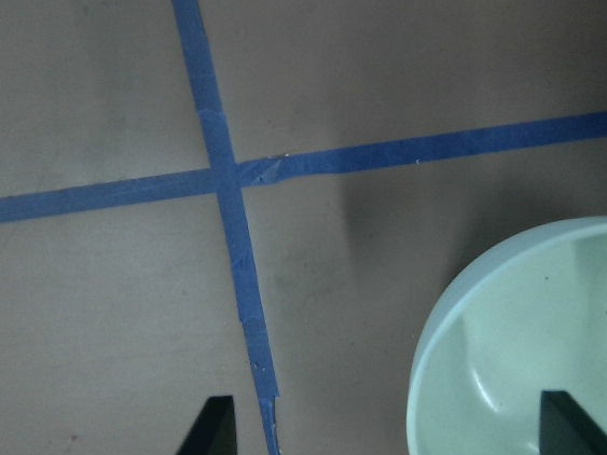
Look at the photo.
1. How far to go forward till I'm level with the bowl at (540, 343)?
I'd say 5.6 cm.
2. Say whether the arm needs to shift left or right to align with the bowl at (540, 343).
Right, judging by the image.
